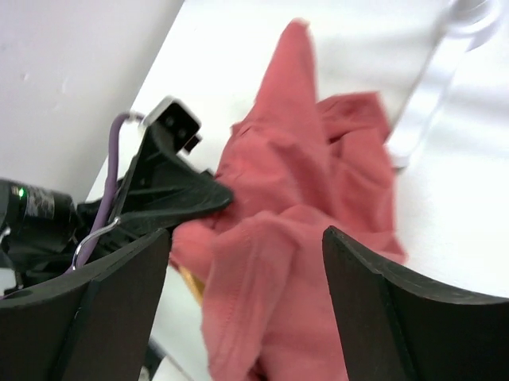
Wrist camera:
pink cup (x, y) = Not in frame
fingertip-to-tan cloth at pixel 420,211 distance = Tan cloth not found
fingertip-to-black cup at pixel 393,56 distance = Black cup not visible
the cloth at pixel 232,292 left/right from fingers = Left 0.9 centimetres
